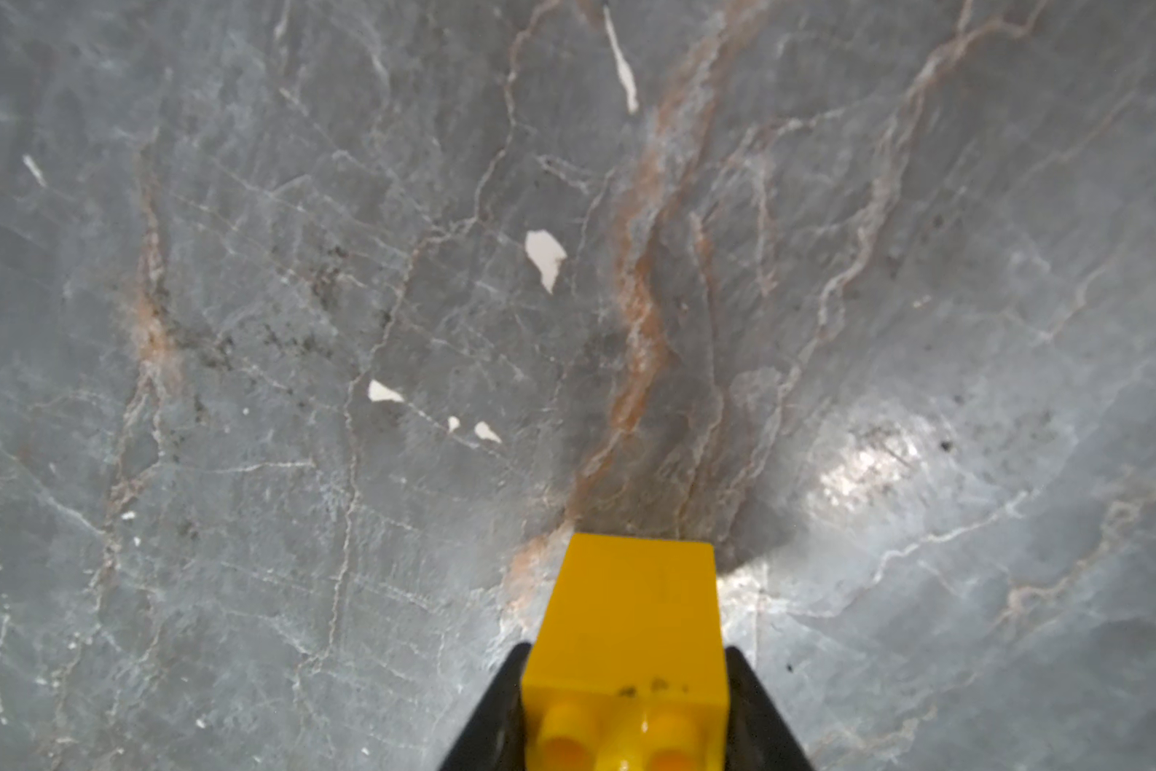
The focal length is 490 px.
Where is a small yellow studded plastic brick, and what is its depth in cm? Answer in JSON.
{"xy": [626, 692], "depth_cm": 7.5}
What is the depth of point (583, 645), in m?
0.08
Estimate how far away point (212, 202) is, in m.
0.10
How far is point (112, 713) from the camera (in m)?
0.15
